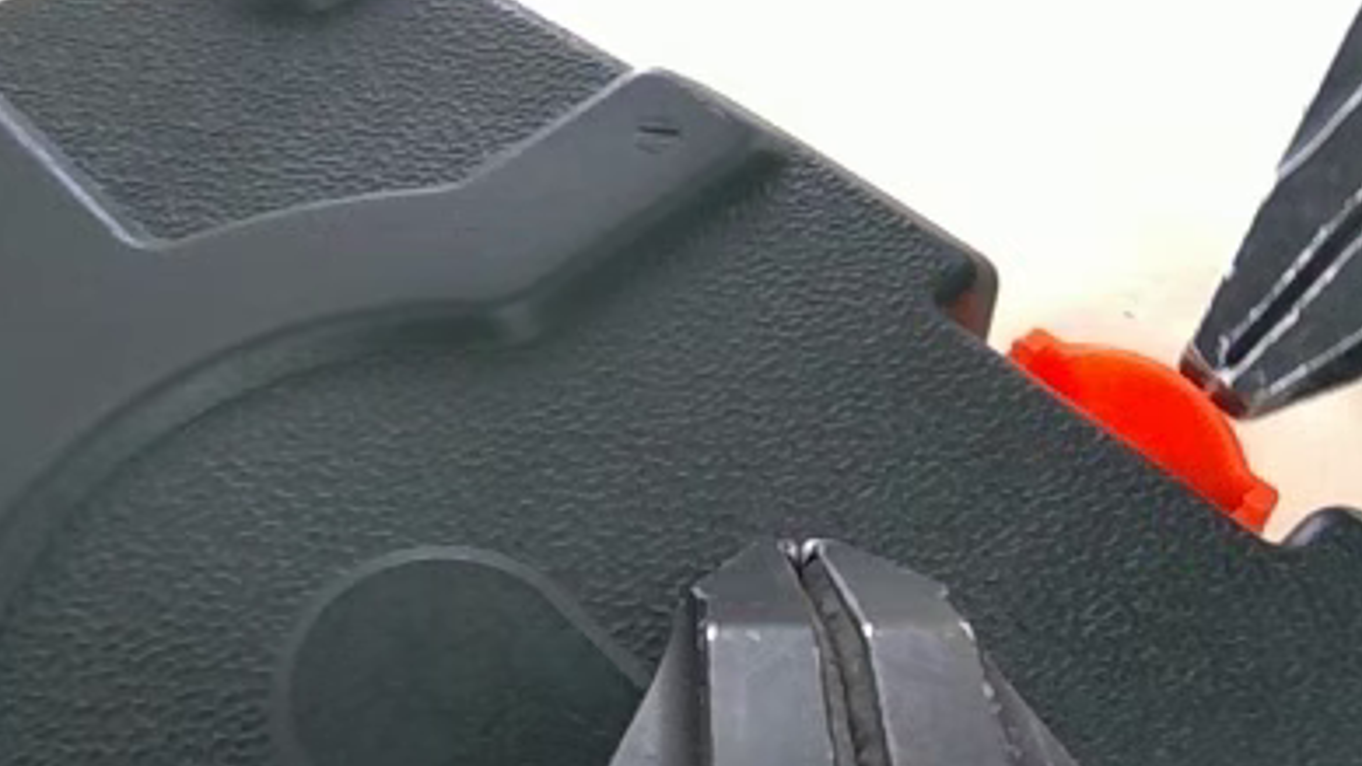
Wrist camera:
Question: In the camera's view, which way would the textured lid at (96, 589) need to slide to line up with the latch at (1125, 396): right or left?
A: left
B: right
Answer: B

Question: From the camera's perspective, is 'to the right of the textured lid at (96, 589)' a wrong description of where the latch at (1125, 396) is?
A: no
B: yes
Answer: A

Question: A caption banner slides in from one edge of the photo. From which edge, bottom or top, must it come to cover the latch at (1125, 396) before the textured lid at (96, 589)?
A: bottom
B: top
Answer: B

